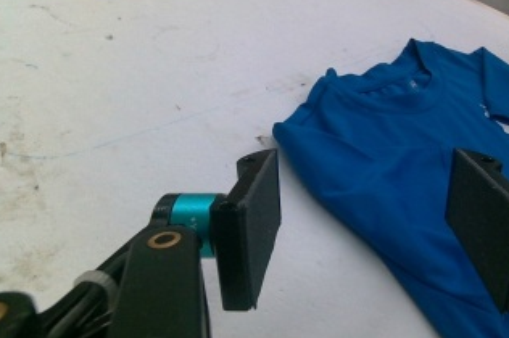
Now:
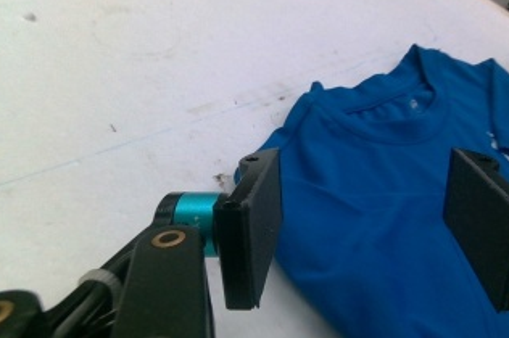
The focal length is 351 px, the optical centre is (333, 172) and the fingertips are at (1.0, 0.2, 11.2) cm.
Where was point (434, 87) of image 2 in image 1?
[430, 72]
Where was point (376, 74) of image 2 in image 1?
[380, 63]
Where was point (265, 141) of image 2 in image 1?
[292, 113]
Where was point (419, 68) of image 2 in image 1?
[417, 58]
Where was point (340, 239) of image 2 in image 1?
[356, 173]
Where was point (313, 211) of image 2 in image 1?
[334, 154]
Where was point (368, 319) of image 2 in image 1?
[380, 221]
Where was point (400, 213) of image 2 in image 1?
[404, 159]
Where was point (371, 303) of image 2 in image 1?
[382, 210]
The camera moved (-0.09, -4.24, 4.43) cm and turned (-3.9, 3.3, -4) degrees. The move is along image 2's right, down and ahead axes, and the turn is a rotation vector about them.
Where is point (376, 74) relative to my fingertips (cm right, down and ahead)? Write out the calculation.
Match in image 1: (380, 63)
Lens distortion: small
Without the rotation = (380, 63) rotated by (3.9, -3.3, 4) degrees = (369, 40)
Parallax in y = 40 - 74 = -34 px
Pixels from centre = 40 - 172 = -132 px
Depth = (focal length * move down - pixels from centre * move ahead) / parallax = (351 * (-4.24) - (-132) * 4.43) / (-34) = (-1488.24 - (-584.76)) / (-34) = -903.48 / (-34) = 26.6 cm
Right of the camera = (x - centre x) * depth / focal length = (376 - 333) * 26.6 / 351 = 3.3 cm
Down from the camera = (y - centre y) * depth / focal length = (74 - 172) * 26.6 / 351 = -7.4 cm
Offset = (right, down, depth) - fingertips = (3.3, -7.4, 26.6) - (1.0, 0.2, 11.2) = (2.3, -7.6, 15.4) cm
If I closed now, would that point be between the fingertips? no
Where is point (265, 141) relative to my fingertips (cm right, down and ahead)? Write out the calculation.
Match in image 1: (292, 113)
Lens distortion: small
Without the rotation = (292, 113) rotated by (3.9, -3.3, 4) degrees = (276, 84)
Parallax in y = 84 - 141 = -57 px
Pixels from centre = 84 - 172 = -88 px
Depth = (focal length * move down - pixels from centre * move ahead) / parallax = (351 * (-4.24) - (-88) * 4.43) / (-57) = (-1488.24 - (-389.84)) / (-57) = -1098.4 / (-57) = 19.3 cm
Right of the camera = (x - centre x) * depth / focal length = (265 - 333) * 19.3 / 351 = -3.7 cm
Down from the camera = (y - centre y) * depth / focal length = (141 - 172) * 19.3 / 351 = -1.7 cm
Offset = (right, down, depth) - fingertips = (-3.7, -1.7, 19.3) - (1.0, 0.2, 11.2) = (-4.7, -1.9, 8.1) cm
If I closed now, would that point be between the fingertips? no
